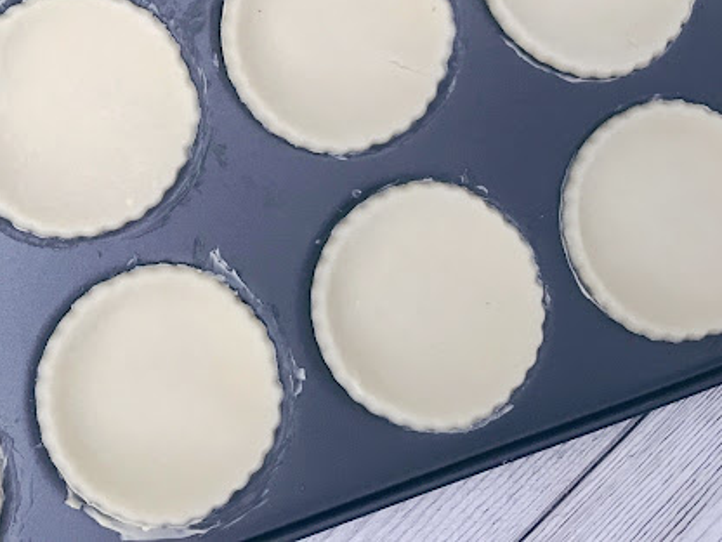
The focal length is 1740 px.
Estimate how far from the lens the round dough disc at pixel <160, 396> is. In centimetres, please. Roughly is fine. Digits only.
47
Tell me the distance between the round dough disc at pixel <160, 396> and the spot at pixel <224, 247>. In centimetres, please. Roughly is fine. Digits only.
4
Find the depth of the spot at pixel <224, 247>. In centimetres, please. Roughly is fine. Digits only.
48
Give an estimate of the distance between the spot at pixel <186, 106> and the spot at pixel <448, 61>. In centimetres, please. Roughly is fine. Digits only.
8
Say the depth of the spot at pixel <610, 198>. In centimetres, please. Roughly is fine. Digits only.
49
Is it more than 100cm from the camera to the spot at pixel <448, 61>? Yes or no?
no
